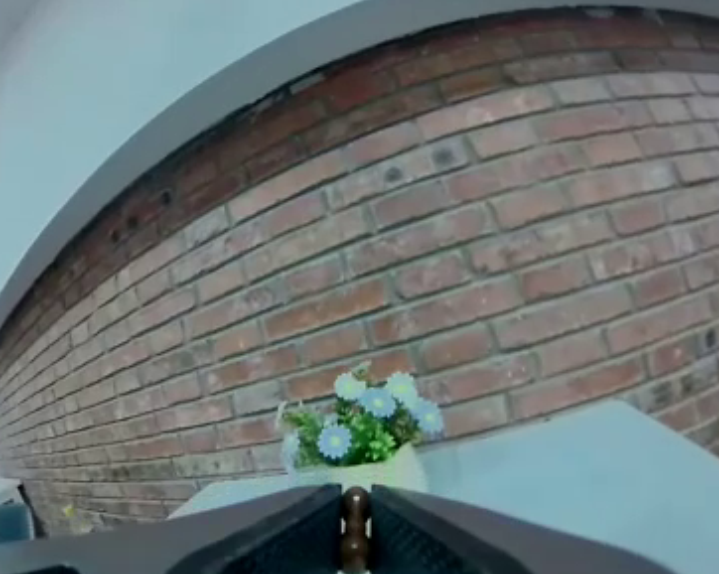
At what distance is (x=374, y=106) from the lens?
0.49 m

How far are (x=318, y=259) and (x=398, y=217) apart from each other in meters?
0.14

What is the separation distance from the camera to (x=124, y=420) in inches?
23.59

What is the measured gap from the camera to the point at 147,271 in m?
0.59

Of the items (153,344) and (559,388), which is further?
(153,344)

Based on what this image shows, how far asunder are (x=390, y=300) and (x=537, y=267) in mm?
232

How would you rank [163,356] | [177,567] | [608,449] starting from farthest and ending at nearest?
[163,356] → [608,449] → [177,567]

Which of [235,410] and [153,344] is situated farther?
[153,344]

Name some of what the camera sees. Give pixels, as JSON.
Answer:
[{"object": "spoon", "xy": [354, 533]}]

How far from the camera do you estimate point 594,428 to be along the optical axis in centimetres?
33.5

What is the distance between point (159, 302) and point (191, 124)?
0.36 m

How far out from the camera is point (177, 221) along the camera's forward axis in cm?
57.5

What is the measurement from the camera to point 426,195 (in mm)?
467

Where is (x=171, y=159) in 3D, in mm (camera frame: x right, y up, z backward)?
(-406, 294, -591)

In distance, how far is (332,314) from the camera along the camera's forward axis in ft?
1.60

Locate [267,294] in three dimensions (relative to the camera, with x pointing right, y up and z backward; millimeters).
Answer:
(-163, -11, -517)

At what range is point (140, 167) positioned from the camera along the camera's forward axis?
1.741ft

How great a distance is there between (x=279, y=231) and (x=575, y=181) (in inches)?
19.36
